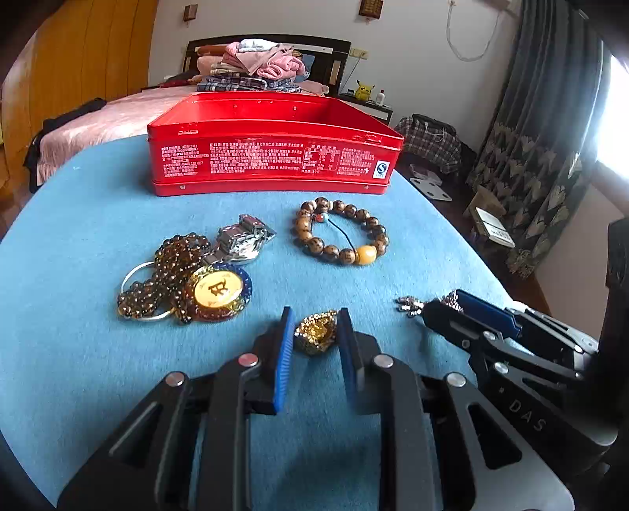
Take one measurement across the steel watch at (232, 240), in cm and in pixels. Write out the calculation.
Physical size ≈ 2.9 cm
Opposite edges: (219, 228), (254, 259)
Size in pixels = √((254 - 219)² + (259 - 228)²) = 47 px
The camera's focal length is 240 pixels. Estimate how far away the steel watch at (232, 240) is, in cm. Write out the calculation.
Distance from the camera = focal length × physical size / size in pixels = 240 × 2.9 / 47 = 14.8 cm
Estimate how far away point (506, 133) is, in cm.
124.7
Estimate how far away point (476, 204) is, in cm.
135.8
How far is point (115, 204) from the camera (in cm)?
16.4
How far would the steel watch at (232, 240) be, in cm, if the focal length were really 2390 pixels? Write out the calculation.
Distance from the camera = focal length × physical size / size in pixels = 2390 × 2.9 / 47 = 147.5 cm
